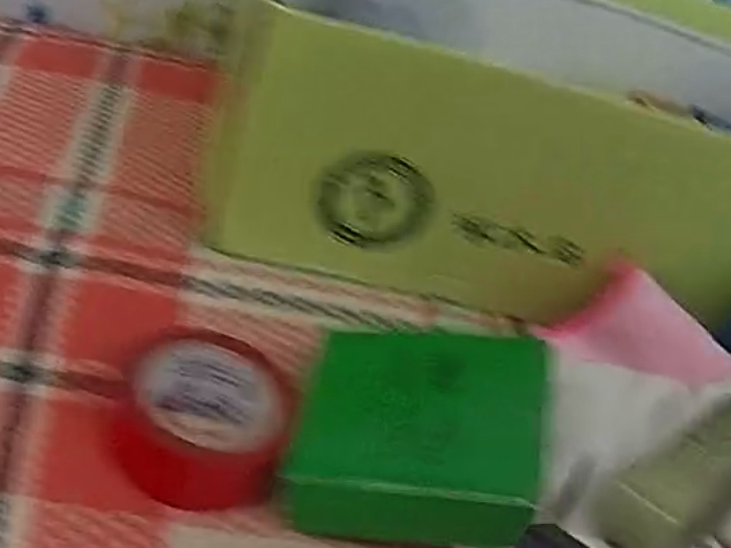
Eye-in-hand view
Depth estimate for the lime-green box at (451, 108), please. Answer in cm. 28.3 cm.
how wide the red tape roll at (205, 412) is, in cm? 4.1 cm.
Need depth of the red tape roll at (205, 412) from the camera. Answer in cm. 24.4 cm.
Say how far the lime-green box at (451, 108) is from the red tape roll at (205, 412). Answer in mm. 116 mm.
